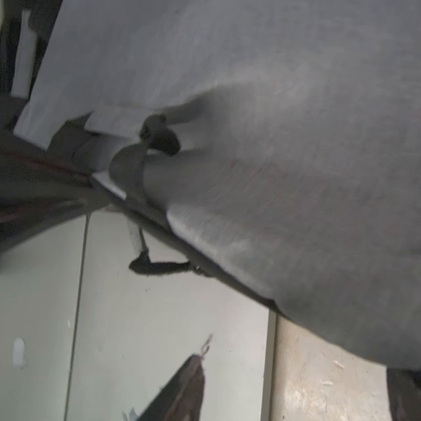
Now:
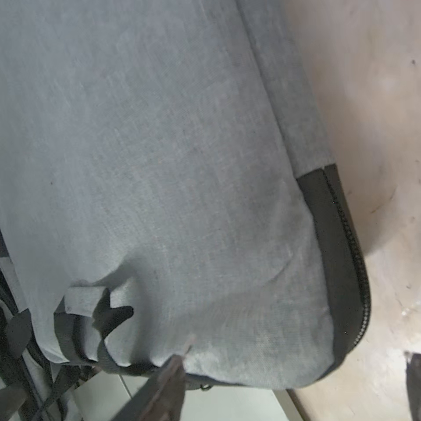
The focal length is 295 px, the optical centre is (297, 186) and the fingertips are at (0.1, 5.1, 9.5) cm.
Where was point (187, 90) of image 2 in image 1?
out of view
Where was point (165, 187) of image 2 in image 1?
[326, 105]
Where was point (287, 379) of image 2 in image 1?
[356, 341]
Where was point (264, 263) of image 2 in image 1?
[396, 237]
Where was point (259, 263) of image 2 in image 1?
[387, 235]
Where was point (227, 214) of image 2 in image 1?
[384, 174]
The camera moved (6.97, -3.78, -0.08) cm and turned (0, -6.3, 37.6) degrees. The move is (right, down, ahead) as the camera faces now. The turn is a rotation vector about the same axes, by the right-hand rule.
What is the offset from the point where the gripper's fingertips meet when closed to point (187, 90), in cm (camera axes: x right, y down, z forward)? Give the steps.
Match in image 1: out of view, so can't triangulate
Depth ≈ 11.8 cm
Right of the camera ≈ -4.4 cm
Down from the camera ≈ -3.6 cm
From the fingertips = (right, down, depth) − fingertips = (-4.4, -3.6, 11.8) − (0.1, 5.1, 9.5) = (-4.5, -8.7, 2.3) cm
Between the fingers? no
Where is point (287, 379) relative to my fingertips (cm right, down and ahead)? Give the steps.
Match in image 1: (356, 341)
Lens distortion: small
With the camera's turn undone = (356, 341) rotated by (0, 6.3, -37.6) degrees = (476, 266)
Shift in x = 476 − 287 = 189 px
Pixels from centre = 476 − 297 = 179 px
Depth = (focal length × move right − pixels from centre × move ahead) / shift = (295 × 6.97 − 179 × (-0.08)) / 189 = (2056.15 − (-14.32)) / 189 = 2070.47 / 189 = 11.0 cm
Right of the camera ≈ -0.4 cm
Down from the camera ≈ 6.7 cm
From the fingertips = (right, down, depth) − fingertips = (-0.4, 6.7, 11.0) − (0.1, 5.1, 9.5) = (-0.5, 1.6, 1.5) cm
Between the fingers? no
